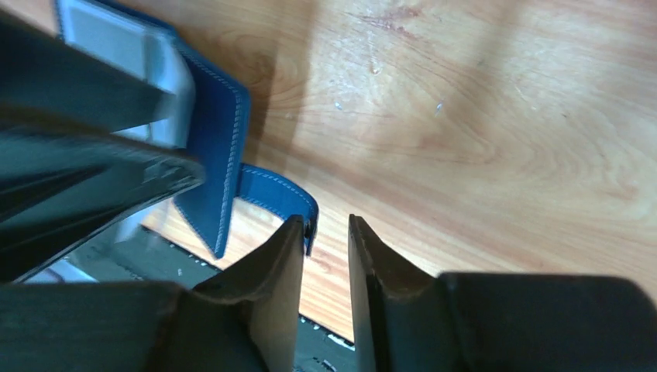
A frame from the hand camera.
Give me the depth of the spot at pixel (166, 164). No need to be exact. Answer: 12 cm
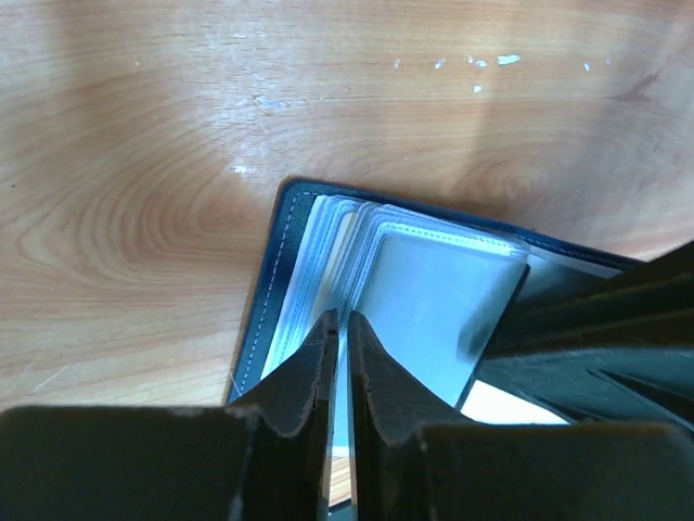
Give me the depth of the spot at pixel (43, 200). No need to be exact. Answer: 11 cm
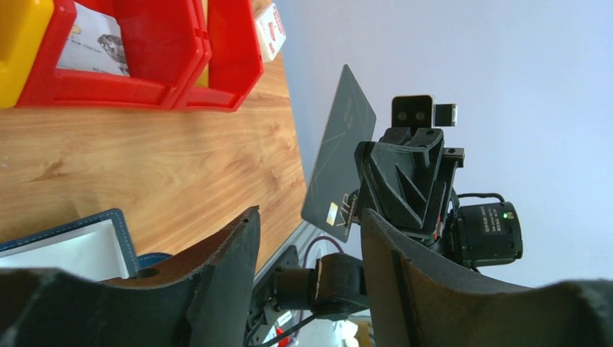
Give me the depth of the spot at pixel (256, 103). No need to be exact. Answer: 52 cm
